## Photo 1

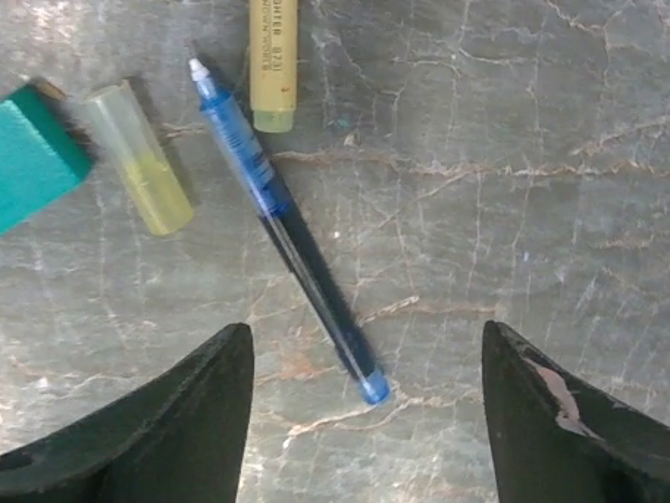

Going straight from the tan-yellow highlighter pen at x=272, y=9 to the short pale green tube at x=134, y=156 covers 2 inches.
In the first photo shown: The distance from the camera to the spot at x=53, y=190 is 6 inches.
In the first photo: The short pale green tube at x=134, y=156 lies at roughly 6 inches from the camera.
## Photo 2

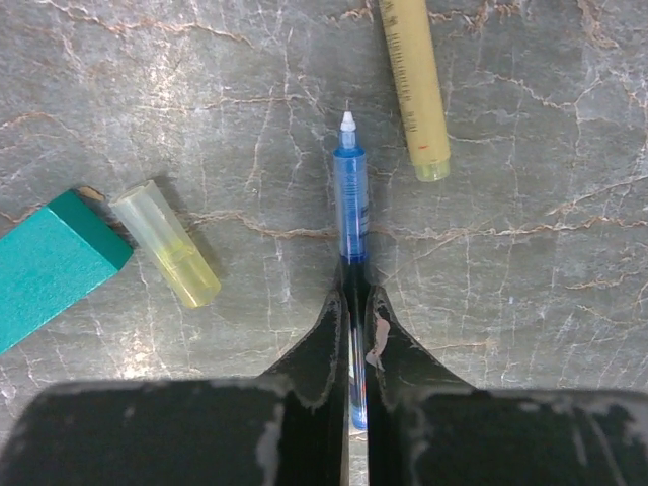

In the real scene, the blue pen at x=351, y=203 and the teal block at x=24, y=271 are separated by 4 inches, point to point.
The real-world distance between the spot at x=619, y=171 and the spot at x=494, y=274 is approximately 2 inches.
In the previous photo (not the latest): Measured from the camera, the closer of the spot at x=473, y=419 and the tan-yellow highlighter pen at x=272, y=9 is the tan-yellow highlighter pen at x=272, y=9.
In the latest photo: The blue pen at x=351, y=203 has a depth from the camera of 5 inches.
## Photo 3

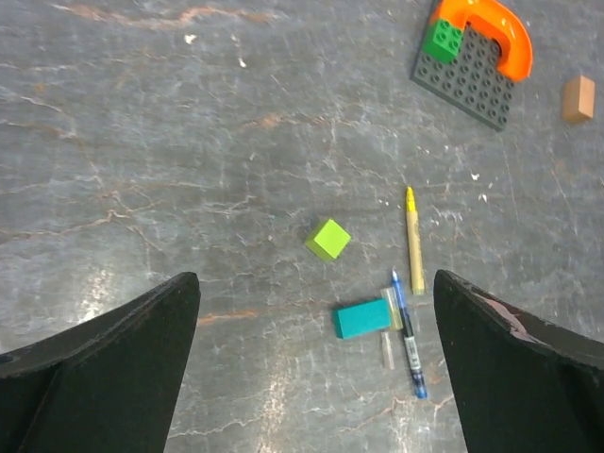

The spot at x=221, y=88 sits 14 inches from the camera.
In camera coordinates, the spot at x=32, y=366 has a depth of 3 inches.
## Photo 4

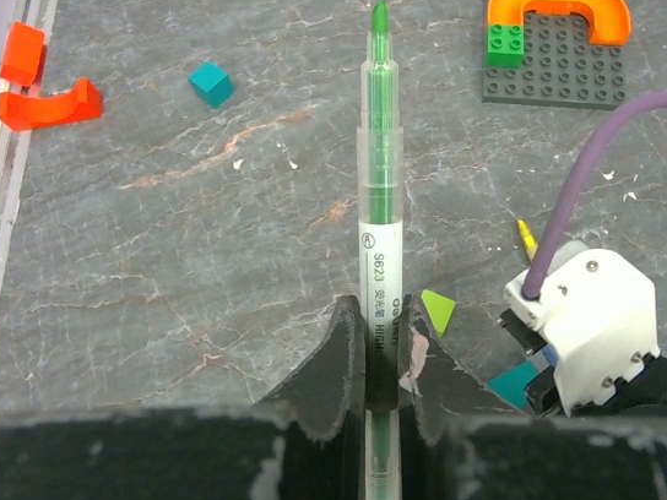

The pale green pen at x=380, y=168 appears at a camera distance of 4 inches.
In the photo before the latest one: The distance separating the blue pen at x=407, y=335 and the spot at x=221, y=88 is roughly 11 inches.
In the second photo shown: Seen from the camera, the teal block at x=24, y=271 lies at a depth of 5 inches.
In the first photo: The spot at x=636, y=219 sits 8 inches from the camera.
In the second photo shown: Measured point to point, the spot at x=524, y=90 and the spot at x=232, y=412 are 5 inches apart.
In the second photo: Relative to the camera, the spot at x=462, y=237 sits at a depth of 6 inches.
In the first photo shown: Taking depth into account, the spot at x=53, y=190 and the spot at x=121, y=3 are 2 inches apart.
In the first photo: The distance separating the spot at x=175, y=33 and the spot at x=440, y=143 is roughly 3 inches.
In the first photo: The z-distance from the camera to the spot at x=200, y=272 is 7 inches.
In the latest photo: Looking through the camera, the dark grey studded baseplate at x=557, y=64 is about 18 inches away.
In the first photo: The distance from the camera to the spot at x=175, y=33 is 6 inches.
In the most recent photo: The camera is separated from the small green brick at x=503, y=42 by 17 inches.
